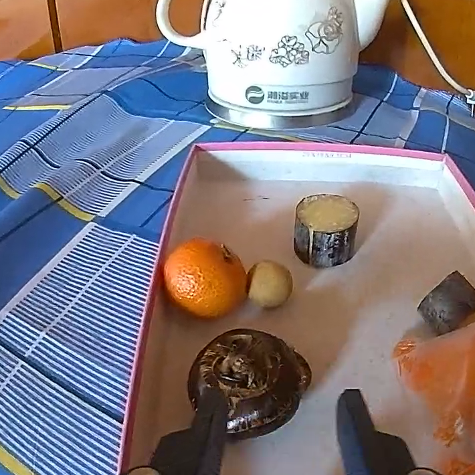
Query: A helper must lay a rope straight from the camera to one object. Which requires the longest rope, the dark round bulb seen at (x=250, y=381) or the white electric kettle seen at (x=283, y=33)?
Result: The white electric kettle.
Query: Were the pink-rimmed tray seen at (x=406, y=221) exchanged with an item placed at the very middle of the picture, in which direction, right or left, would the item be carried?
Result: Right.
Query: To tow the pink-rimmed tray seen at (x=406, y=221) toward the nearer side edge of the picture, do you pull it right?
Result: Yes.
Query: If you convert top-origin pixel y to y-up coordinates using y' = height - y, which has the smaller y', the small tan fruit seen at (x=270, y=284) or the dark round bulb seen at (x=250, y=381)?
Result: The dark round bulb.
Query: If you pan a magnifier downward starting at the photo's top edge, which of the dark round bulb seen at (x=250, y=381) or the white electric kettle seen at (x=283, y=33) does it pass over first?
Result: The white electric kettle.
